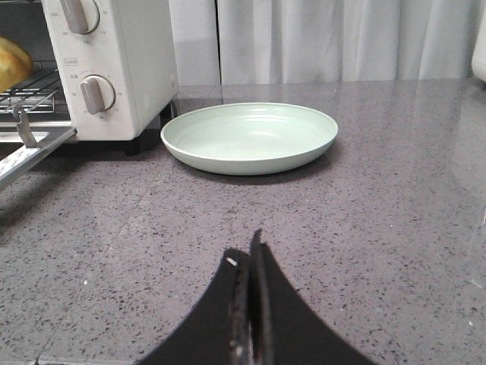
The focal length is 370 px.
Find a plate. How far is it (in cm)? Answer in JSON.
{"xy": [241, 138], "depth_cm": 45.6}
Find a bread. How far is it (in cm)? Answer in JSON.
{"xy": [16, 61], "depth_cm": 39.8}
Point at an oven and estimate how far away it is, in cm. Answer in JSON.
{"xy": [103, 79], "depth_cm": 36.9}
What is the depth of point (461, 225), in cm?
28.1
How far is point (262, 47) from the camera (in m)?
0.71
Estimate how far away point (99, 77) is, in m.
0.37
